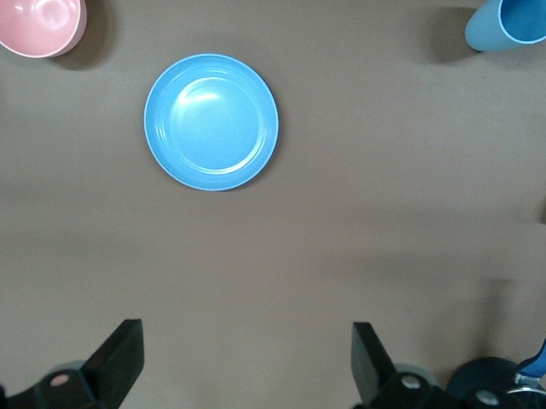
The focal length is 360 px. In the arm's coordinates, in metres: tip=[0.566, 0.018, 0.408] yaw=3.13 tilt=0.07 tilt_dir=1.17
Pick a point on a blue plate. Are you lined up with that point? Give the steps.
Blue plate: at (211, 114)
Spot straight below the gripper: (271, 192)
Offset right in the image ≈ -0.089 m
Offset up in the image ≈ 0.121 m
Image right, in the arm's axes = (cos(yaw), sin(yaw)) = (cos(3.13), sin(3.13)) = (-1.000, 0.012)
Image up, in the arm's axes = (-sin(yaw), cos(yaw)) = (-0.012, -1.000)
Move = offset right * image right + offset up * image up = -0.089 * (-1.000, 0.012) + 0.121 * (-0.012, -1.000) = (0.088, -0.122) m
Target = tip + move = (0.566, 0.018) + (0.088, -0.122) = (0.654, -0.104) m
Length of the move = sqrt(0.088^2 + (-0.122)^2) = 0.150 m
Lined up (within 0.02 m)? 0.150 >= 0.02, so no
